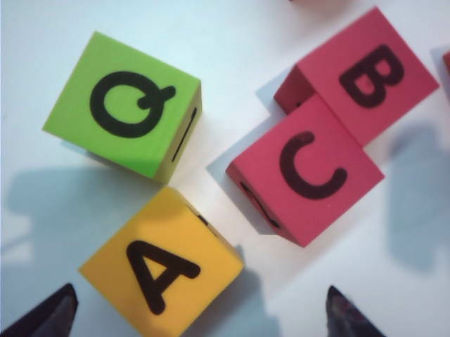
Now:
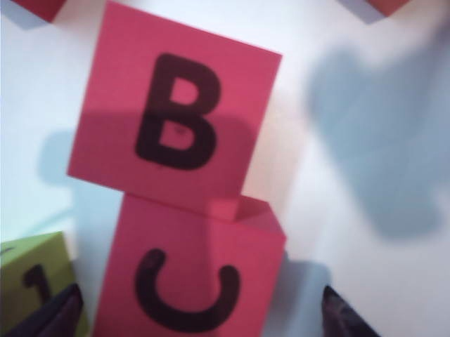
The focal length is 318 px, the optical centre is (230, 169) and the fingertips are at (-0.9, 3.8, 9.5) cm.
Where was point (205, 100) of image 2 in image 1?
[391, 78]
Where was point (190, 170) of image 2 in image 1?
[360, 106]
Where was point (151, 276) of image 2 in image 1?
[298, 146]
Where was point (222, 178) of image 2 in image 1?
[374, 121]
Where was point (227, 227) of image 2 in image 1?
[357, 148]
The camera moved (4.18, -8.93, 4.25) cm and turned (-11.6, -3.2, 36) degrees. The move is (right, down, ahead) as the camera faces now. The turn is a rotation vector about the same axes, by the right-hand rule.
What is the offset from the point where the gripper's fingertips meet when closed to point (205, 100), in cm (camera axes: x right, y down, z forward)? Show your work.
Match in image 1: (391, 78)
Lens distortion: small
Without the rotation = (391, 78) rotated by (11.6, 3.2, -36) degrees = (314, -95)
Disparity in y = -95 - 100 = -195 px
Pixels from centre = -95 - 169 = -264 px
Depth = (focal length · move down - pixels from centre · move ahead) / disparity = (318 · (-8.93) - (-264) · 4.25) / (-195) = (-2839.74 - (-1122)) / (-195) = -1717.74 / (-195) = 8.8 cm
Right of the camera = (x - centre x) · depth / focal length = (205 - 230) · 8.8 / 318 = -0.7 cm
Down from the camera = (y - centre y) · depth / focal length = (100 - 169) · 8.8 / 318 = -1.9 cm
Offset = (right, down, depth) - fingertips = (-0.7, -1.9, 8.8) - (-0.9, 3.8, 9.5) = (0.2, -5.7, -0.7) cm
Between the fingers? no
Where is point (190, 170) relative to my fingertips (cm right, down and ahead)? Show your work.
Match in image 1: (360, 106)
Lens distortion: small
Without the rotation = (360, 106) rotated by (11.6, 3.2, -36) degrees = (302, -42)
Disparity in y = -42 - 170 = -212 px
Pixels from centre = -42 - 169 = -211 px
Depth = (focal length · move down - pixels from centre · move ahead) / disparity = (318 · (-8.93) - (-211) · 4.25) / (-212) = (-2839.74 - (-896.75)) / (-212) = -1942.99 / (-212) = 9.2 cm
Right of the camera = (x - centre x) · depth / focal length = (190 - 230) · 9.2 / 318 = -1.2 cm
Down from the camera = (y - centre y) · depth / focal length = (170 - 169) · 9.2 / 318 = 0.0 cm
Offset = (right, down, depth) - fingertips = (-1.2, 0.0, 9.2) - (-0.9, 3.8, 9.5) = (-0.3, -3.8, -0.3) cm
Between the fingers? no
